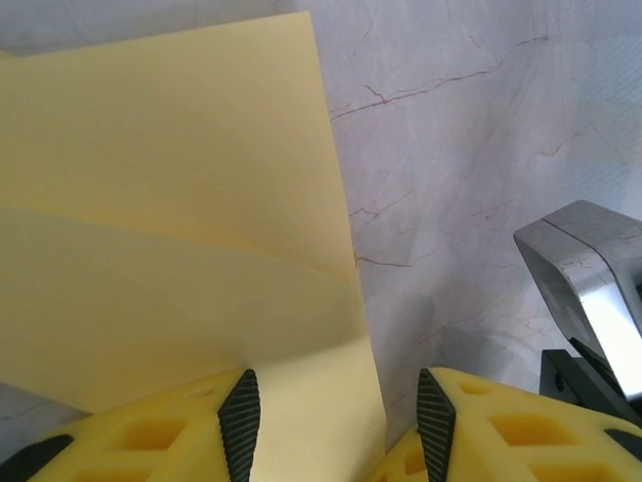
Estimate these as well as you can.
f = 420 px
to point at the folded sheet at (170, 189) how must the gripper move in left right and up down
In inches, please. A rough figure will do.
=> left: 1 and up: 2
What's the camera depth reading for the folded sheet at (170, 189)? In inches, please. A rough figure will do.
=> 3
